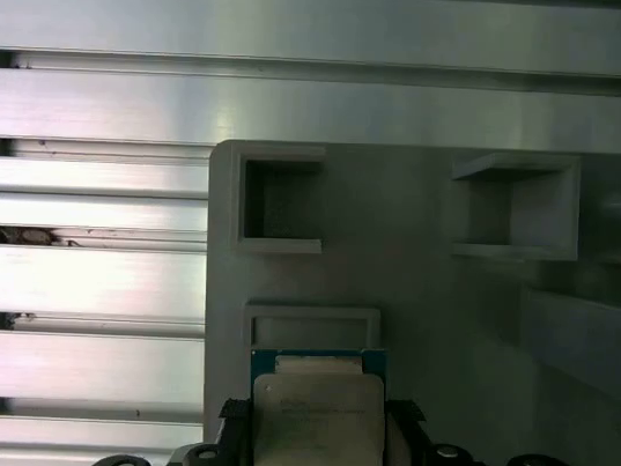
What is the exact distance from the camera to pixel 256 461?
140 millimetres

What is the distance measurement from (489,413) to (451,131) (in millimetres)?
129

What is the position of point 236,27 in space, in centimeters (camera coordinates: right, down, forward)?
(-3.3, -9.2, 20.5)

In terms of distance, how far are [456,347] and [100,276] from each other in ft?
0.539

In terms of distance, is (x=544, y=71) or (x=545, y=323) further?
(x=544, y=71)

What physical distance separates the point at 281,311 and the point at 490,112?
130 millimetres

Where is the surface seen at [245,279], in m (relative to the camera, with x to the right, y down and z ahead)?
(-0.029, 0.020, 0.200)

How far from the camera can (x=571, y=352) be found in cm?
17.3

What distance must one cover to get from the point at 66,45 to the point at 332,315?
0.551 ft

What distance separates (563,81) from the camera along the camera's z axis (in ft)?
0.701

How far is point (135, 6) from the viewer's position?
0.202 metres

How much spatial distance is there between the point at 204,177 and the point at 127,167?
3.5 centimetres

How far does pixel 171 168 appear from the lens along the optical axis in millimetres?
204

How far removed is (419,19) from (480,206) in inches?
3.50

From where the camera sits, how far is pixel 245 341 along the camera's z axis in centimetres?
18.9

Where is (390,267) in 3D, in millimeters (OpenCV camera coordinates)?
(35, 15, 204)

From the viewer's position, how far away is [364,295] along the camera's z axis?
8.00 inches

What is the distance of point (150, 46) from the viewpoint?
0.203 meters

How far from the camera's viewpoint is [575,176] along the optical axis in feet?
0.550
